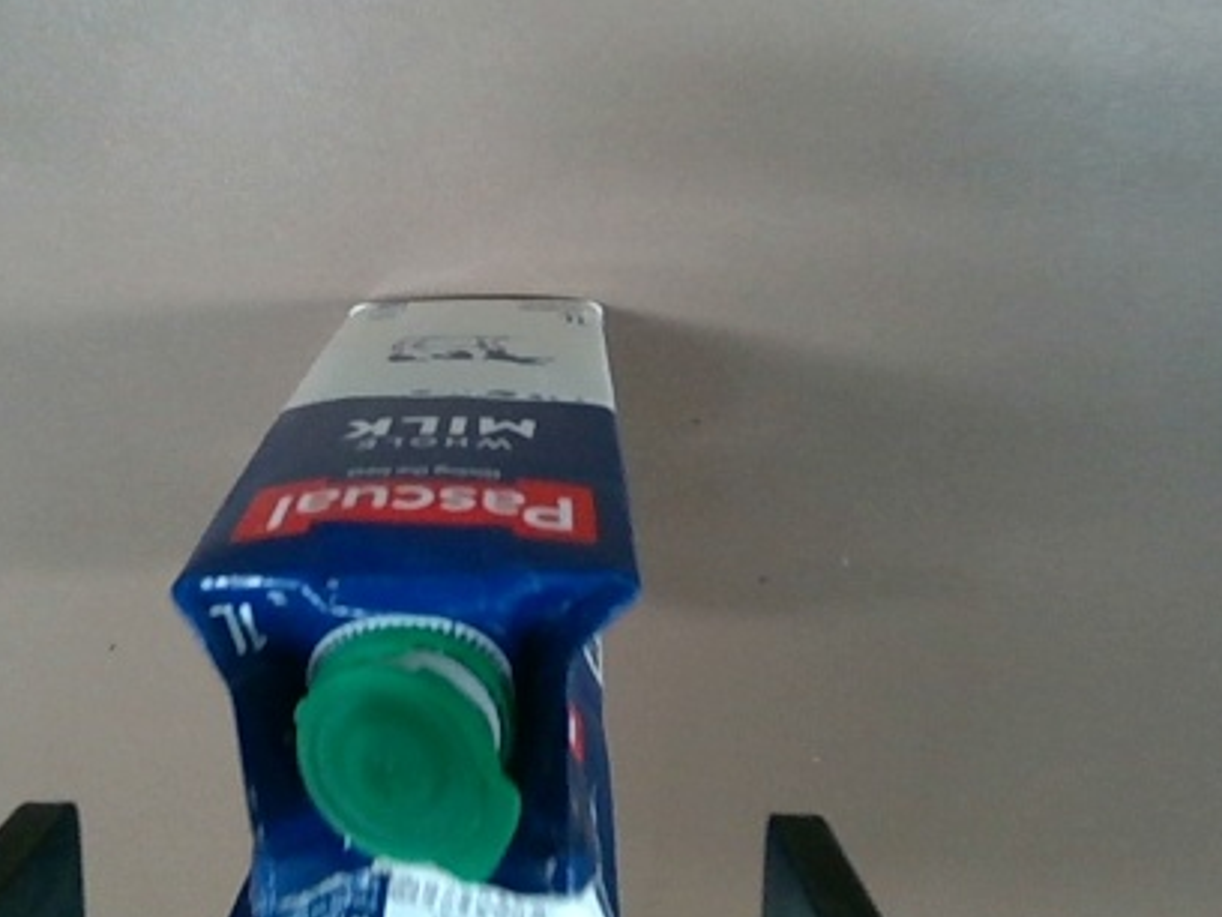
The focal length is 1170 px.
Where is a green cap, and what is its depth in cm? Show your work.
Position in the image: (405, 717)
Edge pixels: (408, 618), (408, 861)
Apparent size = 861 − 618 = 243 px
Physical size ≈ 3.4 cm
Depth = focal length × physical size / apparent size = 1170 × 3.4 / 243 = 16.4 cm
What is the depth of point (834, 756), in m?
0.393
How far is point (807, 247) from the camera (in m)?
0.338
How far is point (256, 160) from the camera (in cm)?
33.5
